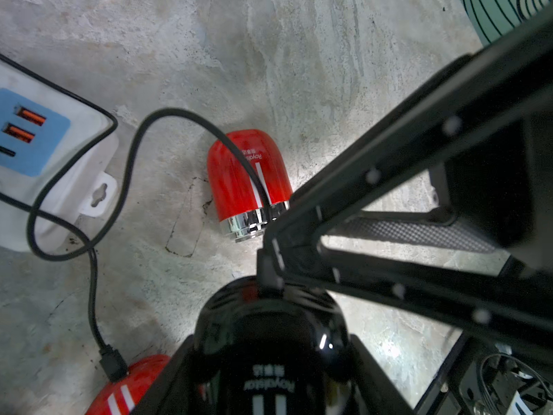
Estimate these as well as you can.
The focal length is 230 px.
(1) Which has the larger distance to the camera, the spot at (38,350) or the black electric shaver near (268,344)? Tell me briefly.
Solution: The spot at (38,350), I'd say.
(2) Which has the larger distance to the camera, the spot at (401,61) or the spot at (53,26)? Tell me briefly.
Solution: The spot at (401,61), I'd say.
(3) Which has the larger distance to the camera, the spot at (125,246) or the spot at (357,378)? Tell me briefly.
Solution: The spot at (125,246), I'd say.
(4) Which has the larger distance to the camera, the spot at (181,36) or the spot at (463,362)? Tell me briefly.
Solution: The spot at (463,362), I'd say.
